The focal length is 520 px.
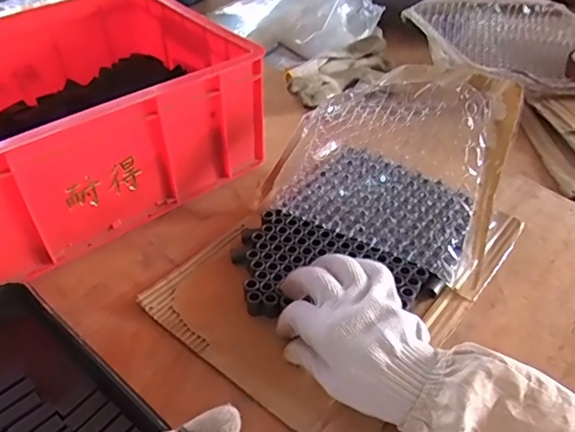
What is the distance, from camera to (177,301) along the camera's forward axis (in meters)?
0.475

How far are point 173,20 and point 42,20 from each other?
175mm

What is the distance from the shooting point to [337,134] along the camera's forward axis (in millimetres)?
522

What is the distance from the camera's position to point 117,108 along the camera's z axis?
18.47 inches

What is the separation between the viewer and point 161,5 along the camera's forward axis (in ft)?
2.196

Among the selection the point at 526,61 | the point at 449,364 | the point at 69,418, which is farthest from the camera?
the point at 526,61

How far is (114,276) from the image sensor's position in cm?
50.9

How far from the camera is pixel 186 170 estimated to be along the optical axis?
1.846 feet

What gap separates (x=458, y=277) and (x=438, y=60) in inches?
18.61

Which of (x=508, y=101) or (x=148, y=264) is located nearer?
(x=508, y=101)

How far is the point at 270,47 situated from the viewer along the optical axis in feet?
3.037

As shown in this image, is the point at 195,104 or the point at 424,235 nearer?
the point at 424,235

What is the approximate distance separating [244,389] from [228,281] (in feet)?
0.363

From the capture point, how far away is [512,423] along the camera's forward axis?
0.323 meters

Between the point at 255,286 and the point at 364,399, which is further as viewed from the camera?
the point at 255,286

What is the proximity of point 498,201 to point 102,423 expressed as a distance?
0.448 m

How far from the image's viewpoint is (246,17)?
1.119m

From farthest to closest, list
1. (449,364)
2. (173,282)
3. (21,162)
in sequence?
(173,282), (21,162), (449,364)

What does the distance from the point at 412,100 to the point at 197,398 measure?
0.324 metres

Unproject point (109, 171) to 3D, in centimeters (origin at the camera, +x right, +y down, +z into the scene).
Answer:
(-17.2, -4.3, 50.4)

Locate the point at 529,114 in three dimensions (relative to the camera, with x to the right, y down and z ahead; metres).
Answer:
(0.354, -0.148, 0.761)

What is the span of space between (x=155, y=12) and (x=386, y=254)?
1.480ft

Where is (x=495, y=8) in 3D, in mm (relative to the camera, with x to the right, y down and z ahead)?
(383, -381, 955)
